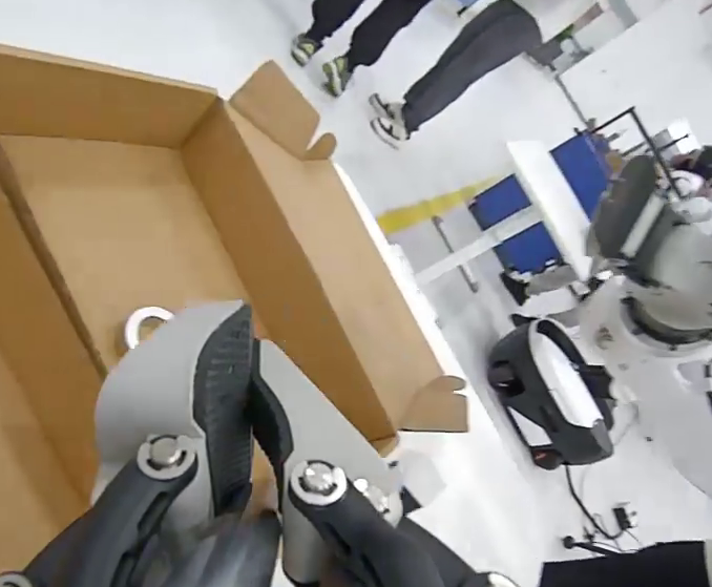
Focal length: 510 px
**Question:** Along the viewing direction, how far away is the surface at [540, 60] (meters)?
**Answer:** approx. 6.522 m

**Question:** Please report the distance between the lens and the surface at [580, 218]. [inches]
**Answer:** approx. 102.2 in

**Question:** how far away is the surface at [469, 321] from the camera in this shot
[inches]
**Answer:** approx. 105.9 in

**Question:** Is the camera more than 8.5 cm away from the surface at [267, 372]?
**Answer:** yep

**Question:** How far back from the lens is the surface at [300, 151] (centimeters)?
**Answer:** approx. 59.5 cm

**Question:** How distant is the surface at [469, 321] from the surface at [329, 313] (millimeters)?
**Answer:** approx. 2354 mm

